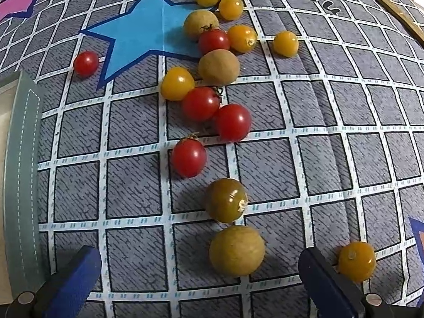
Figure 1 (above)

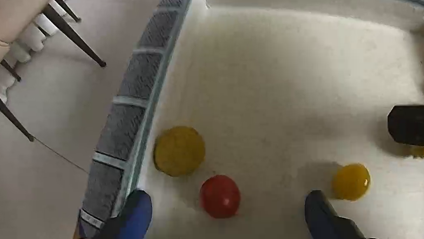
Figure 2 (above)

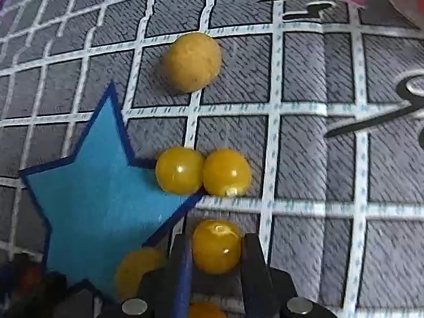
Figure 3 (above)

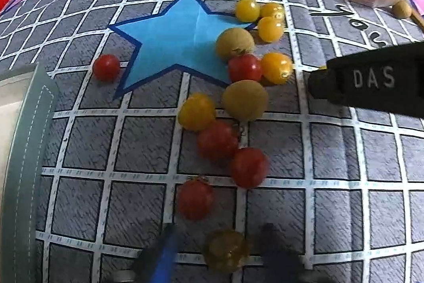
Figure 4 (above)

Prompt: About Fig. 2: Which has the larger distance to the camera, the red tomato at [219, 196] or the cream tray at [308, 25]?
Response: the cream tray

